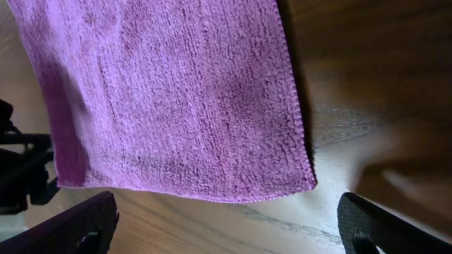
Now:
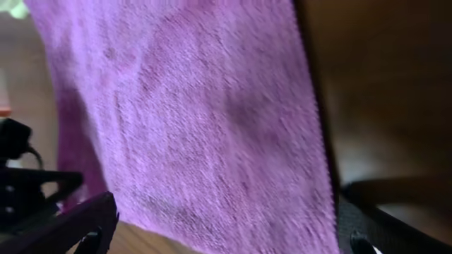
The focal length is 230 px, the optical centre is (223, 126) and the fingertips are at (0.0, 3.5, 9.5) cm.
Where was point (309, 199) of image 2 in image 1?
[282, 121]
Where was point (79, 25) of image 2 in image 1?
out of view
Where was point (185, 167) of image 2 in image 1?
[169, 118]
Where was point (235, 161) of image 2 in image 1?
[215, 101]
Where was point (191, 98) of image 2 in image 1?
[172, 49]
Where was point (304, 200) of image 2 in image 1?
[277, 122]
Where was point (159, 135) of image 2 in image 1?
[143, 92]
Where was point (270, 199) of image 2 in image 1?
[248, 130]
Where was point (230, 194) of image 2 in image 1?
[213, 134]
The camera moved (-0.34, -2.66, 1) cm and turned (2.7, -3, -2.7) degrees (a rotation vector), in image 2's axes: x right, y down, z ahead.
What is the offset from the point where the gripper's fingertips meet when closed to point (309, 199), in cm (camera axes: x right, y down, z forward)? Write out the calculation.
Same point in image 1: (282, 121)
Lens distortion: small
Corrected for the turn = (282, 121) rotated by (-2.7, 3, 2.7) degrees = (295, 135)
Shift in y = 135 - 199 = -64 px
Pixels from centre = 135 - 126 = 9 px
Depth = (focal length * move down - pixels from centre * move ahead) / shift = (230 * (-2.66) - 9 * 1) / (-64) = (-611.8 - 9) / (-64) = -620.8 / (-64) = 9.7 cm
Right of the camera = (x - centre x) * depth / focal length = (309 - 223) * 9.7 / 230 = 3.6 cm
Down from the camera = (y - centre y) * depth / focal length = (199 - 126) * 9.7 / 230 = 3.1 cm
Offset = (right, down, depth) - fingertips = (3.6, 3.1, 9.7) - (0.0, 3.5, 9.5) = (3.6, -0.4, 0.2) cm
Between the fingers? maybe
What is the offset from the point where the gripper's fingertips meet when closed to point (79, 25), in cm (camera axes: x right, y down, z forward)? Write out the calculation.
Same point in image 1: out of view, so can't triangulate
Depth by eye ~ 23.1 cm
Right of the camera ~ -14.7 cm
Down from the camera ~ -10.3 cm
Offset = (right, down, depth) - fingertips = (-14.7, -10.3, 23.1) - (0.0, 3.5, 9.5) = (-14.7, -13.8, 13.6) cm
Between the fingers? no
